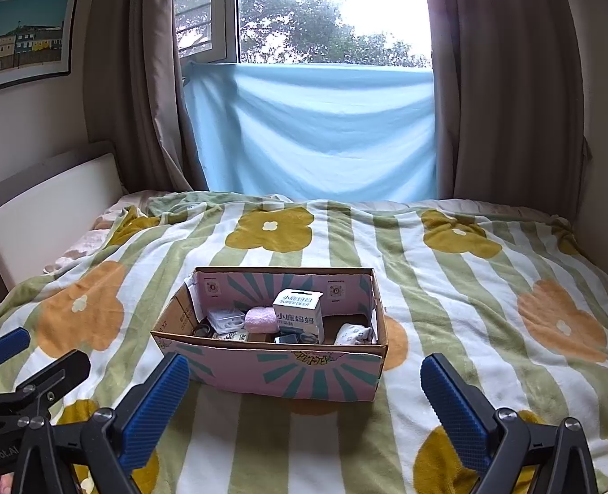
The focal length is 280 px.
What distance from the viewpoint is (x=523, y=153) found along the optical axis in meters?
0.824

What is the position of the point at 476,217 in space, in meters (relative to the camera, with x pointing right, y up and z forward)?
(0.583, 0.117, 0.799)

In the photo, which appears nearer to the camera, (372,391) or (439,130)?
(372,391)

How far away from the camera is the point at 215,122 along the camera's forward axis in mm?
1131

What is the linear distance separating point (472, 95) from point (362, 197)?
676 mm

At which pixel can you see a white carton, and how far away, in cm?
[299, 315], 38.8 cm

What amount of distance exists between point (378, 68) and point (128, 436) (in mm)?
1257

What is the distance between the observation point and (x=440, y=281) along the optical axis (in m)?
0.551

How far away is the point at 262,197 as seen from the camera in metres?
0.964

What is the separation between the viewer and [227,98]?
1.077 m

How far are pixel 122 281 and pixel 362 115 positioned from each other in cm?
105.1

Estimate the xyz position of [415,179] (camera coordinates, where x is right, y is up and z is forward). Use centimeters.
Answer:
(49.4, 31.1, 113.7)

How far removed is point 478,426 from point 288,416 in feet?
1.065

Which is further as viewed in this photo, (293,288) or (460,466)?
(293,288)

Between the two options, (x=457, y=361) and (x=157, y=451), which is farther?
(x=457, y=361)

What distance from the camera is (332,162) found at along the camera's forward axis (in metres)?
1.163

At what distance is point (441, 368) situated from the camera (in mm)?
92

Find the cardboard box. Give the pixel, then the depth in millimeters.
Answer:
(274, 366), 314 millimeters

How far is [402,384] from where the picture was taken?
33.7cm
